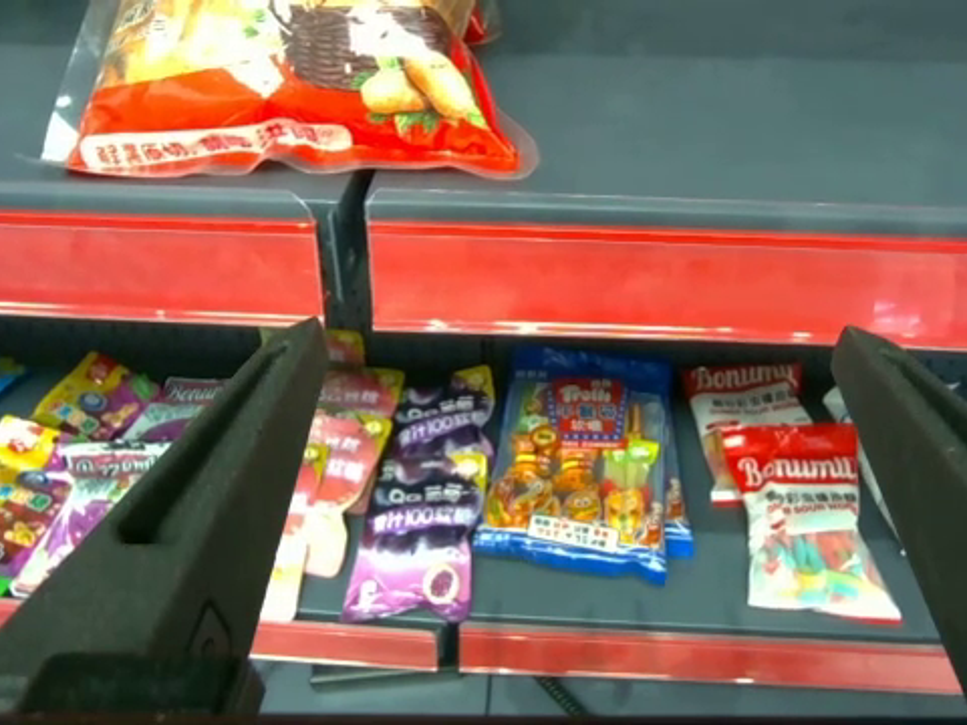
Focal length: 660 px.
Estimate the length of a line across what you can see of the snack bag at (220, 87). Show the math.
Physical size ≈ 17.6 cm
Edges: (63, 87), (486, 89)
Size in pixels = √((486 − 63)² + (89 − 87)²) = 423 px
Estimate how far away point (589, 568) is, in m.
0.45
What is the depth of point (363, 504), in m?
0.48
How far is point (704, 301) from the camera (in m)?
0.24
